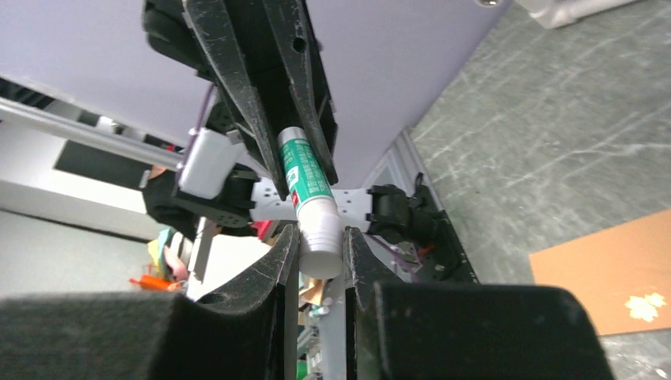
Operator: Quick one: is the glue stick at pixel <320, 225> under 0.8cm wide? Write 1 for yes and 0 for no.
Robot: 0
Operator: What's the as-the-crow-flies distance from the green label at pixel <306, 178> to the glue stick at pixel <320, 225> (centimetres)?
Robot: roughly 3.1cm
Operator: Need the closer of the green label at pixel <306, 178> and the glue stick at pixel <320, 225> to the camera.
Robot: the glue stick
